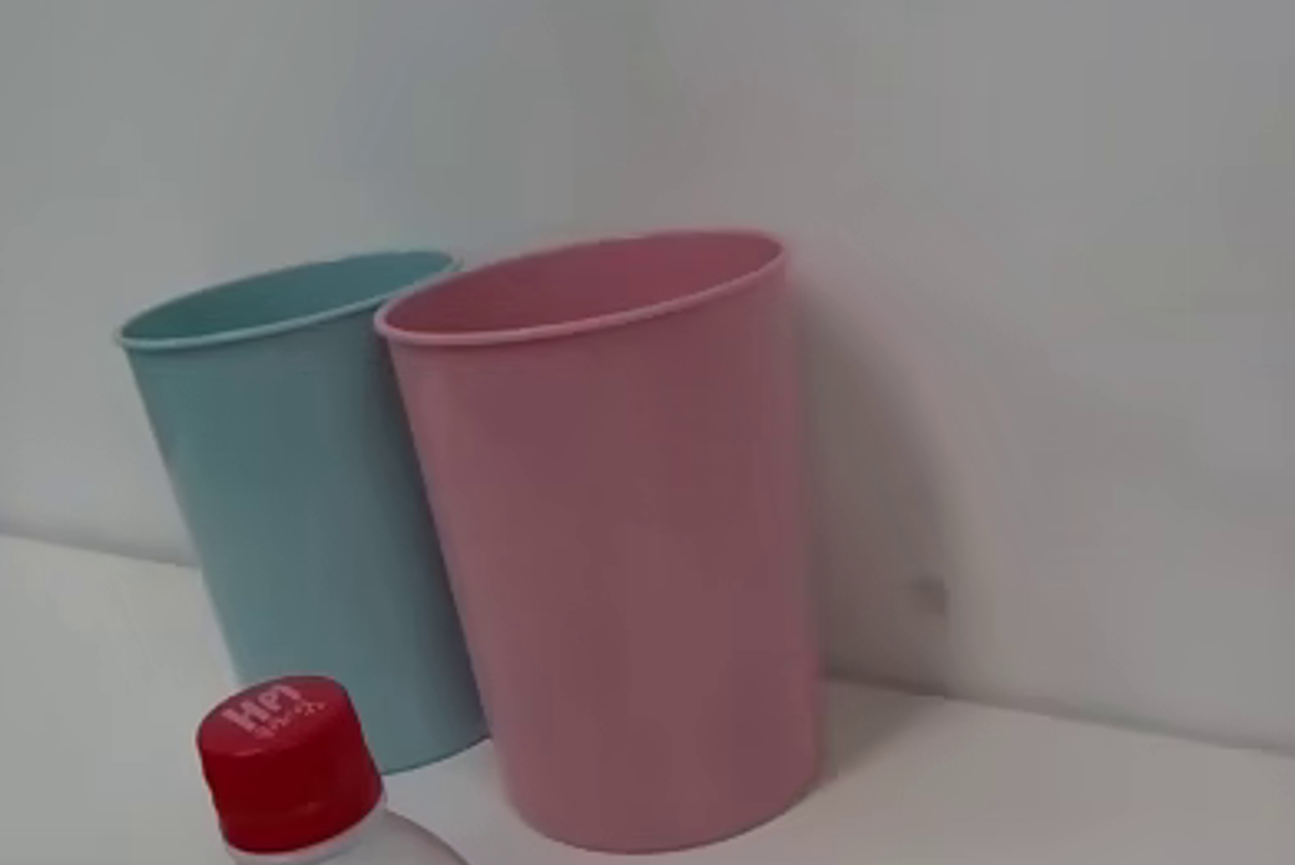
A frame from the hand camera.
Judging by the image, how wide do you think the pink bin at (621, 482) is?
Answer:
14.1 centimetres
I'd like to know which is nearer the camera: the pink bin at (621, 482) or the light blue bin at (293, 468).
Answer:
the pink bin
